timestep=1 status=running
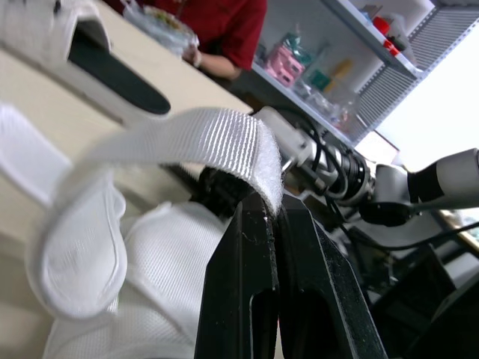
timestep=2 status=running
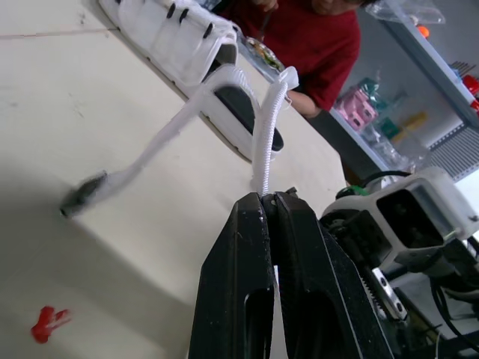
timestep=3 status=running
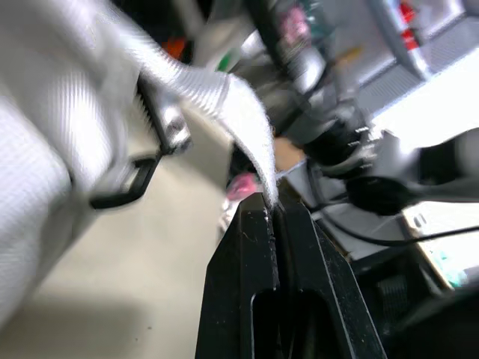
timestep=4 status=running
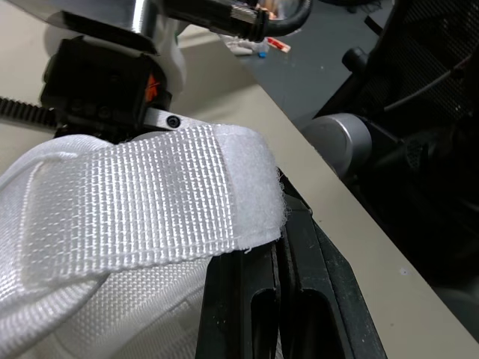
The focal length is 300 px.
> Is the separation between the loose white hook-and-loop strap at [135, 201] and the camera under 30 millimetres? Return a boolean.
false
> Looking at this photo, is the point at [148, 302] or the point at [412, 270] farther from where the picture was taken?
the point at [412, 270]
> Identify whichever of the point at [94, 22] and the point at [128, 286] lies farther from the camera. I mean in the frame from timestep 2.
the point at [94, 22]
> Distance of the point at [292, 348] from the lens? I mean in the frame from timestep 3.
61 millimetres
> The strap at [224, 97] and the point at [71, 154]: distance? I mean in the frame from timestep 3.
39 millimetres
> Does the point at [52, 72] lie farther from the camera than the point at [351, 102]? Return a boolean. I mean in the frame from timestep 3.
false
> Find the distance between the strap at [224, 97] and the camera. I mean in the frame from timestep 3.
73 millimetres
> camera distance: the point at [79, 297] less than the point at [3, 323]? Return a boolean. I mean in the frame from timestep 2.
false
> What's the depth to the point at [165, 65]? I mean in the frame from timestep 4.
130 millimetres
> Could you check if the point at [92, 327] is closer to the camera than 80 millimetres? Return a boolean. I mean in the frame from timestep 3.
false
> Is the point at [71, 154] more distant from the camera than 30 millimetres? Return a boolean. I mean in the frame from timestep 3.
true
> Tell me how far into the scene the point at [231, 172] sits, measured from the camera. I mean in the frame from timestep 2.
273 millimetres
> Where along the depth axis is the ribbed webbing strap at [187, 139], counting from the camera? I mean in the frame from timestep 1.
81 millimetres
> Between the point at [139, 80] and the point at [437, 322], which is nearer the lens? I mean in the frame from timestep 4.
the point at [139, 80]
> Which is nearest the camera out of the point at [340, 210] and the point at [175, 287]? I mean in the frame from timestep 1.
the point at [175, 287]
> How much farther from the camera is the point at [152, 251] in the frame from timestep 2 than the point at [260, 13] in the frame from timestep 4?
65 millimetres
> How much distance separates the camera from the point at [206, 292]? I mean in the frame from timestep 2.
60 millimetres
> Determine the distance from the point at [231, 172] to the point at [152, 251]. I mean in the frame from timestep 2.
132 millimetres
